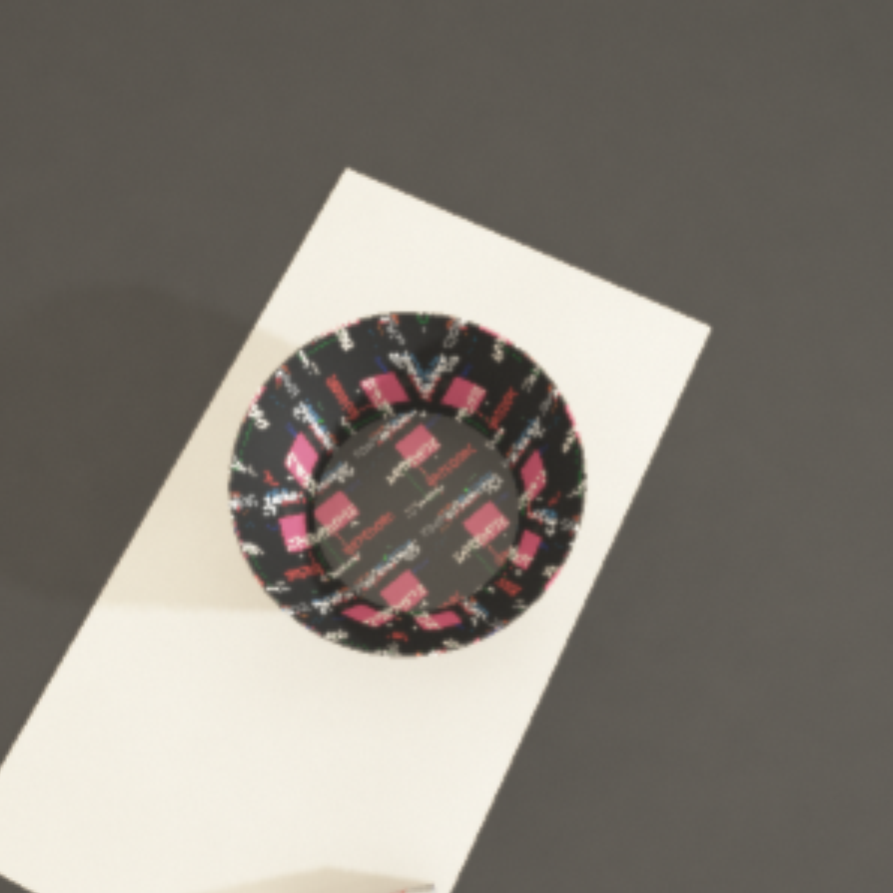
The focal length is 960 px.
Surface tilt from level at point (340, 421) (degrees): 64
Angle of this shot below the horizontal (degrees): 73
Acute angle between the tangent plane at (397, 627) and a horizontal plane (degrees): 65
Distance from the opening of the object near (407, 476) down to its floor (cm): 5.9
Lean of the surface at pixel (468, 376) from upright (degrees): 24
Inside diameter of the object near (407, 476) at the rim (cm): 14.7
